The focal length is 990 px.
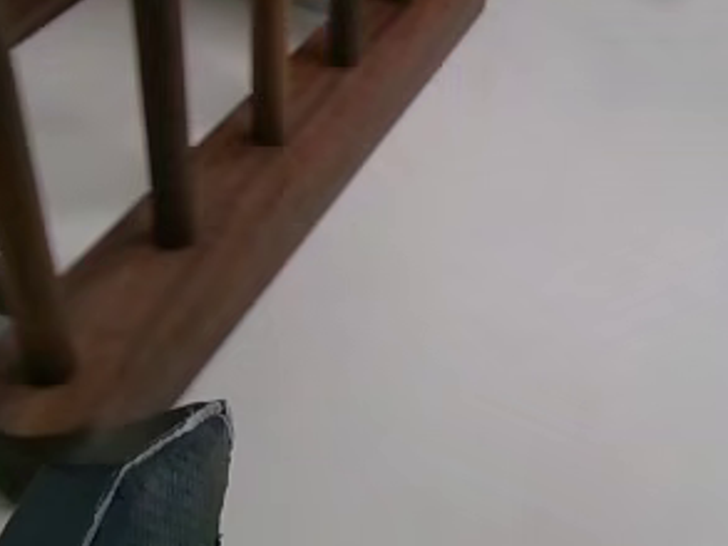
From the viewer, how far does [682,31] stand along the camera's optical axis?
11.82 inches

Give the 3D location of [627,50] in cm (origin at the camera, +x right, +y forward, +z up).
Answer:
(7.7, 28.8, 6.5)

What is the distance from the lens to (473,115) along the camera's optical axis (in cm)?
25.6

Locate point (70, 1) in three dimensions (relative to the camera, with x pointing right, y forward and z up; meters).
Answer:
(-0.078, 0.277, 0.073)

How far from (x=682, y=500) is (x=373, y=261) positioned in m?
0.081

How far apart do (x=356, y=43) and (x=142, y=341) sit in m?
0.101

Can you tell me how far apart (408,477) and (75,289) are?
0.066 m

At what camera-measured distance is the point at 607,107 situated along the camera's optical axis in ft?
0.865

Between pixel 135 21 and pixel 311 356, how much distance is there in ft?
0.225

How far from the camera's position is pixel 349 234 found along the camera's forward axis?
21.7cm

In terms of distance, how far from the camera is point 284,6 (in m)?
0.192

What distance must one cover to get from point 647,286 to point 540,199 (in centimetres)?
3.5

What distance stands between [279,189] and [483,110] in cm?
7.9

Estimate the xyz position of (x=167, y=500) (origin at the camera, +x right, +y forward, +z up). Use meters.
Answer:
(-0.017, 0.085, -0.020)

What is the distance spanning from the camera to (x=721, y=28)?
0.998ft

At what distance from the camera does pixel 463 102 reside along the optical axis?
0.851 feet

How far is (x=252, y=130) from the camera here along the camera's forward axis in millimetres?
209

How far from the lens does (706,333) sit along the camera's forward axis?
0.200m
